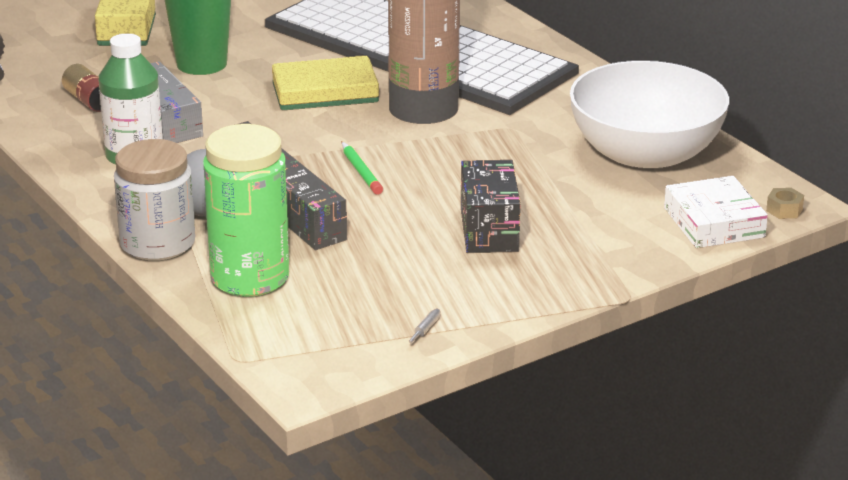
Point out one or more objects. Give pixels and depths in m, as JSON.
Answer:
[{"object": "marker", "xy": [362, 169], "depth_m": 2.040}, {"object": "battery", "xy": [83, 85], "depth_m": 2.164}]

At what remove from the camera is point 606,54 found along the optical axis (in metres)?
2.46

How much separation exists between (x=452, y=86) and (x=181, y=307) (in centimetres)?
45.7

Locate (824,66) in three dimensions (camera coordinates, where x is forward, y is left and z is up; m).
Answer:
(2.131, -0.426, 0.185)

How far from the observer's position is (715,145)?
211.0 cm

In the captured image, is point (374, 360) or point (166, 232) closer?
point (374, 360)

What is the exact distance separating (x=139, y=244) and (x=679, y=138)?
1.791 ft

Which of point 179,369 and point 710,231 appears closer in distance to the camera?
point 710,231

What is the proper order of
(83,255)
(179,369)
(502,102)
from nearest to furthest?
(502,102) < (179,369) < (83,255)

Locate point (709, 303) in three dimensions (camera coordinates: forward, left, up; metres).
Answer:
(2.427, -0.346, -0.077)

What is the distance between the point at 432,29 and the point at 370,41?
8.09 inches

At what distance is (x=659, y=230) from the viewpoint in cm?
196.0

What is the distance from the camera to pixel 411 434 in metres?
3.12

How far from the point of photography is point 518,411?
2.90 m

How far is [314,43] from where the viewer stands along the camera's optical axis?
2.31 m

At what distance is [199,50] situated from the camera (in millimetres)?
2230

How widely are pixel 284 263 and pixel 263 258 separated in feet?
0.10

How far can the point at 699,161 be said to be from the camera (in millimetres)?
2080
